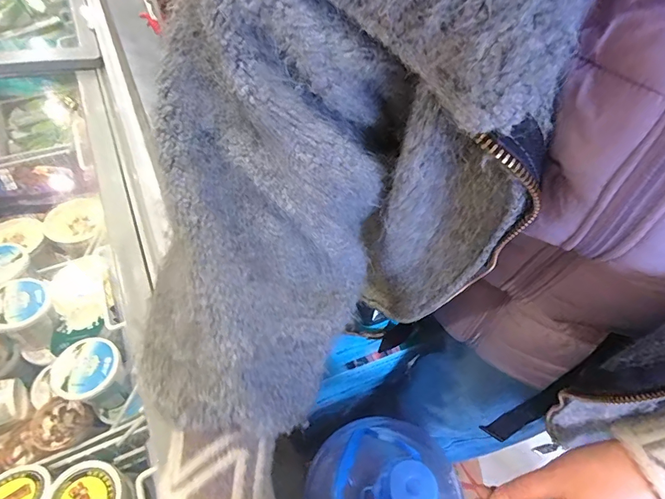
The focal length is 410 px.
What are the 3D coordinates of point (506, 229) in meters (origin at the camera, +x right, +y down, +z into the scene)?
(0.085, -0.009, 0.199)

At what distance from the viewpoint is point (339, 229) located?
25.1cm

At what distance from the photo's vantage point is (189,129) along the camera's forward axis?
0.764 ft

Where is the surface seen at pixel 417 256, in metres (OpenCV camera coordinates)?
(0.060, 0.005, 0.288)

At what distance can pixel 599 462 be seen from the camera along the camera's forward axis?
30.7 cm

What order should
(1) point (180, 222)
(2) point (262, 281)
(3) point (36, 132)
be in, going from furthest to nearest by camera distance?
(3) point (36, 132)
(2) point (262, 281)
(1) point (180, 222)

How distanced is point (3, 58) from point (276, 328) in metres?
0.701

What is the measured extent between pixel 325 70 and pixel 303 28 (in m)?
0.020

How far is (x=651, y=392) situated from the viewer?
20.8cm

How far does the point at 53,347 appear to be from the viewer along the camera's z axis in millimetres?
513

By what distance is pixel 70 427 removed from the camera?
0.465 metres

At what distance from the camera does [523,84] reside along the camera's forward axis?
14.4 centimetres

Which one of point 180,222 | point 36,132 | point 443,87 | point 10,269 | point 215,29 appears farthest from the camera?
point 36,132

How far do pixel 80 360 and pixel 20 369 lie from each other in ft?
0.464

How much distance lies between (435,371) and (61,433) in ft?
1.649

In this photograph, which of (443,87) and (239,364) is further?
(239,364)

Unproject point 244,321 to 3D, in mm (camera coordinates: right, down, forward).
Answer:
(-50, 40, 229)

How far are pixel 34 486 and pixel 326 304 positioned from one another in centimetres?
40.3

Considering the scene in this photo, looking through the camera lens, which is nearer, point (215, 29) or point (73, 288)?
point (215, 29)

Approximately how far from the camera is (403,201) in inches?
9.54

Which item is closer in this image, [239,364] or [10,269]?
[239,364]

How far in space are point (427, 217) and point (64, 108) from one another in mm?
906

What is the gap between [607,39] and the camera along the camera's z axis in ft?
0.473
